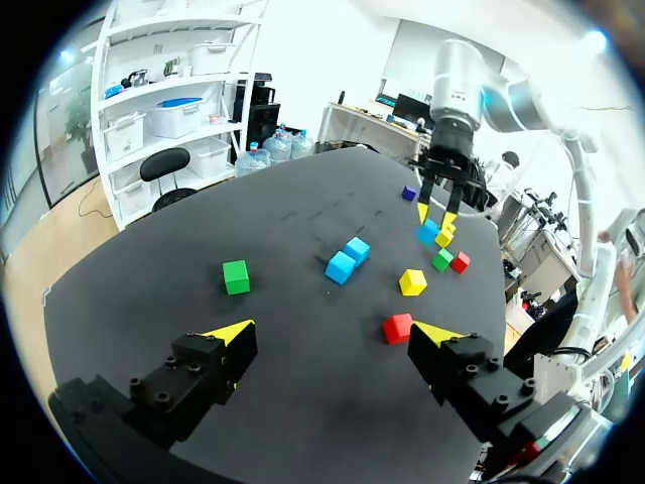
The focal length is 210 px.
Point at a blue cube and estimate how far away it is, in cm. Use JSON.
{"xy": [341, 264], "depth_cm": 29.3}
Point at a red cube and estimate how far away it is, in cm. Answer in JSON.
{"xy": [397, 327], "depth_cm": 24.0}
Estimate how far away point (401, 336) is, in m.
0.233
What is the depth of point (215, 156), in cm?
134.1
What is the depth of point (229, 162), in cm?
157.6
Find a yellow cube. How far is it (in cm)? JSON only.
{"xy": [413, 282], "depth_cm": 30.2}
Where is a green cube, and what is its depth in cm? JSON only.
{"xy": [236, 274], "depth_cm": 23.9}
